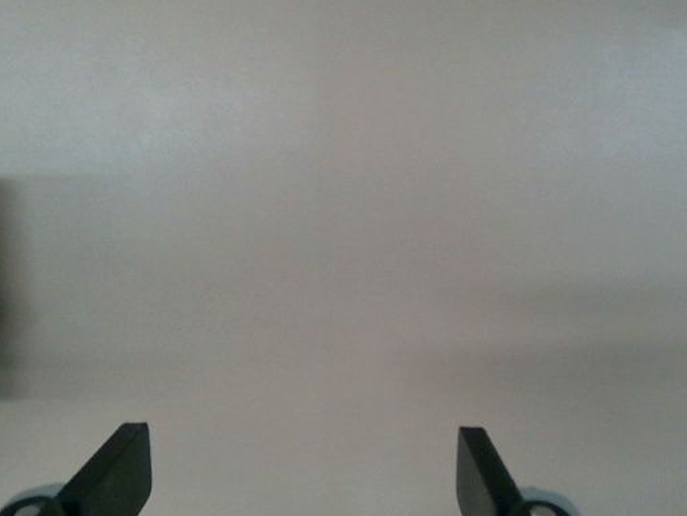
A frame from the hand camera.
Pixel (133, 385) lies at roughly 58 cm from the camera.
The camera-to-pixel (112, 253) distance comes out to 56 cm.
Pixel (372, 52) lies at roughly 52 cm from the camera.
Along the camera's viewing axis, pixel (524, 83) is 52 cm out.
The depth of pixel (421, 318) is 56 cm.
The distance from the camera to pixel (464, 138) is 53 cm.
